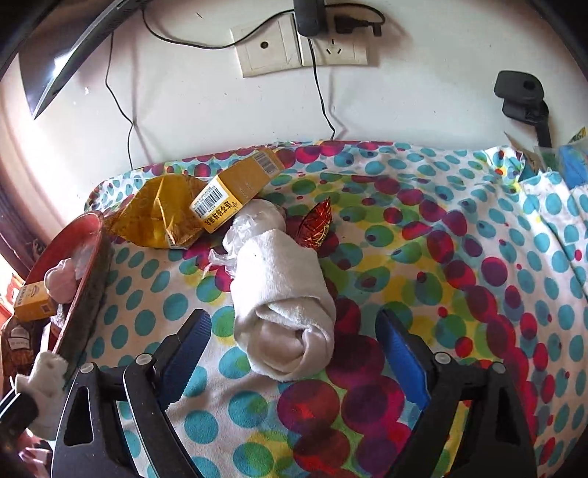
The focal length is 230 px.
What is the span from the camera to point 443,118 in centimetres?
23.0

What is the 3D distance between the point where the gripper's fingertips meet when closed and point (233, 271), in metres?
0.06

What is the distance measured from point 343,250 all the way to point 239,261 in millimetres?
83

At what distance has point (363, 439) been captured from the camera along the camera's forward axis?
0.282 feet

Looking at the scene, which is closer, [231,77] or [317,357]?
[317,357]

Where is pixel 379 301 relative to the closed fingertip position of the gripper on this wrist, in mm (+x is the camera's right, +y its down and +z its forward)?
(54, -4, 6)

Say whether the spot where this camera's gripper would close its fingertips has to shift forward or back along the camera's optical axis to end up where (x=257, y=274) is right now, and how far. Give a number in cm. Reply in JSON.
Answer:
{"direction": "back", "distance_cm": 2.4}

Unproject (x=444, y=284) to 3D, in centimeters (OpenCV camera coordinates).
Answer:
(10.8, 2.4, 13.5)

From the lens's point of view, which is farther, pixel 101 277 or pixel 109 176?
pixel 109 176

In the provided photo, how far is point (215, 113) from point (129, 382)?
362mm

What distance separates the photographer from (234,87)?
0.848 feet

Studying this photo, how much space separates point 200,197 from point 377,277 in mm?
144

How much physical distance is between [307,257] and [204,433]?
128mm

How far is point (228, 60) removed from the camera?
0.22 m

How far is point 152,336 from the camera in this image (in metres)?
0.15

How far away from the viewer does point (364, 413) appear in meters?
0.10

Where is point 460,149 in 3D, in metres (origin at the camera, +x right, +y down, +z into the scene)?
(0.258, -0.155, 0.252)

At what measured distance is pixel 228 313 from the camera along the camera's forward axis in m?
0.15

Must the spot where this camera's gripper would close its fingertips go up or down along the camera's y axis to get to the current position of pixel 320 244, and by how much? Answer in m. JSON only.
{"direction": "up", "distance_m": 0.040}

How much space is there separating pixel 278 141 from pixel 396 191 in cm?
20.5

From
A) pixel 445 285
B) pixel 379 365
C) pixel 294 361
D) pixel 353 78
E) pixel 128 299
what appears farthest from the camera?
pixel 353 78

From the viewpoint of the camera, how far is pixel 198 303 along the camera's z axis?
0.16 m

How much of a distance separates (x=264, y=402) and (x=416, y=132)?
35.9 cm

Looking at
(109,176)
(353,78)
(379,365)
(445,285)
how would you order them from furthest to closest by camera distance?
(109,176) → (353,78) → (445,285) → (379,365)

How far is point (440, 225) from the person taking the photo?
0.16 meters

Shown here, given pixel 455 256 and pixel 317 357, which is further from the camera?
pixel 455 256

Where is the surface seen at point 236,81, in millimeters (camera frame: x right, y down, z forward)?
(-81, -241, 252)
